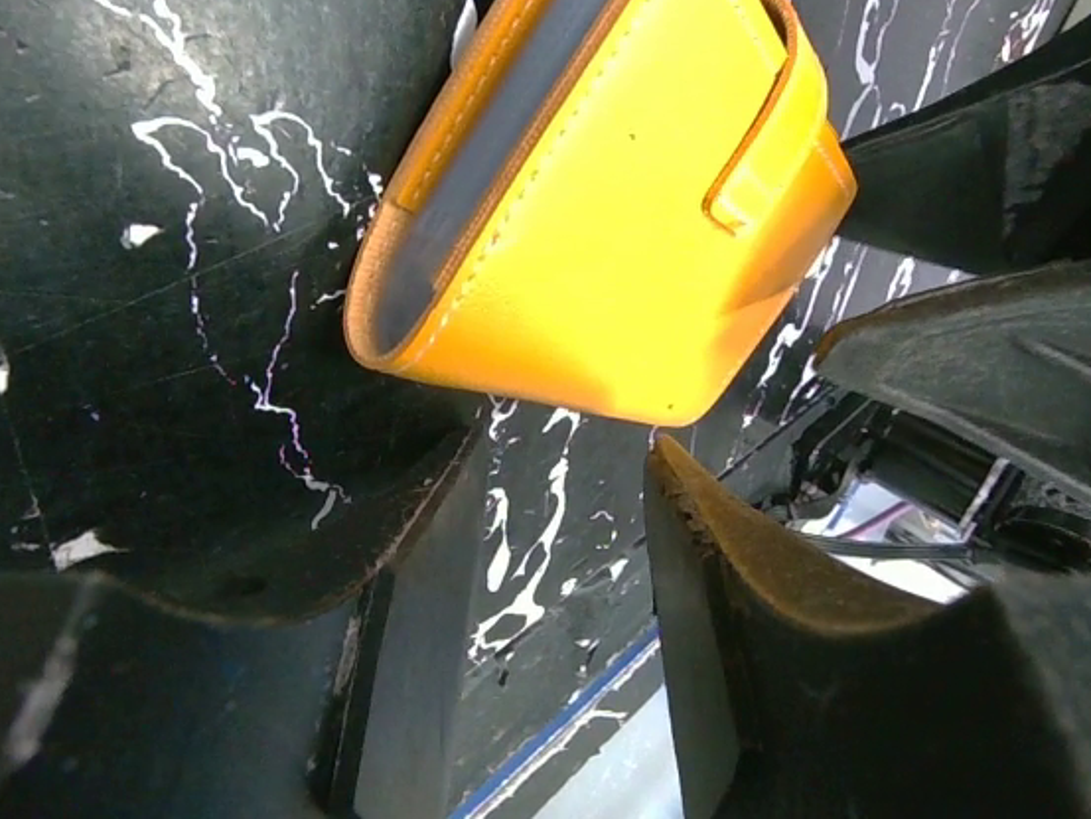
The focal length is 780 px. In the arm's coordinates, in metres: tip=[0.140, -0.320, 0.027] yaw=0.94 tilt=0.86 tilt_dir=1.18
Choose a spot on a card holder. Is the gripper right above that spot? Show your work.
Card holder: at (620, 186)
Spot straight below the gripper: (508, 415)
Gap right in the picture ≈ 0.005 m
Gap up in the picture ≈ 0.057 m
Picture right, in the arm's axes = (cos(yaw), sin(yaw)) = (cos(0.94), sin(0.94)) = (0.590, 0.808)
Picture up, in the arm's axes = (-sin(yaw), cos(yaw)) = (-0.808, 0.590)
Move = gap right * picture right + gap up * picture up = 0.005 * (0.590, 0.808) + 0.057 * (-0.808, 0.590) = (-0.043, 0.038) m
New position = tip + move = (0.140, -0.320) + (-0.043, 0.038) = (0.097, -0.282) m
Distance to move = sqrt((-0.043)^2 + 0.038^2) = 0.057 m
Lined up (within 0.02 m)? 0.057 >= 0.02, so no
